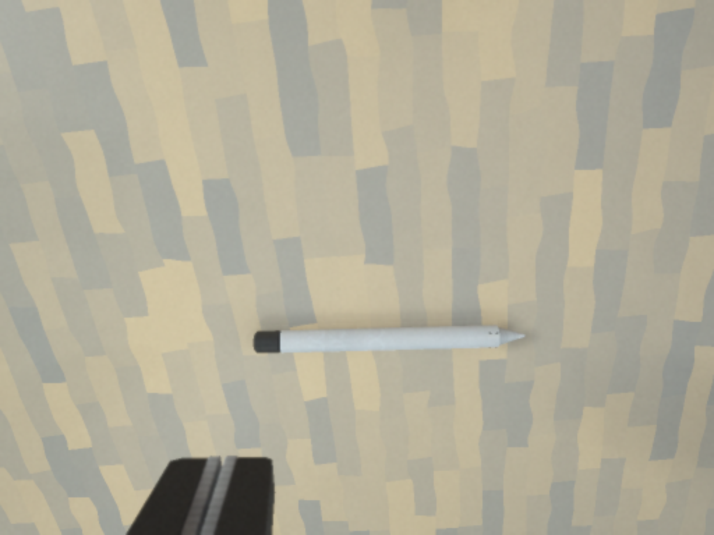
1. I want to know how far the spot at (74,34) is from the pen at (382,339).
13.8 cm
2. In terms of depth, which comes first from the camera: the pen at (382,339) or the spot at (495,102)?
The spot at (495,102)
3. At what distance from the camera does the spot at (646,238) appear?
16.3 cm
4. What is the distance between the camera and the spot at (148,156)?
15.2 cm
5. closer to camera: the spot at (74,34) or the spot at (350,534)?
The spot at (74,34)
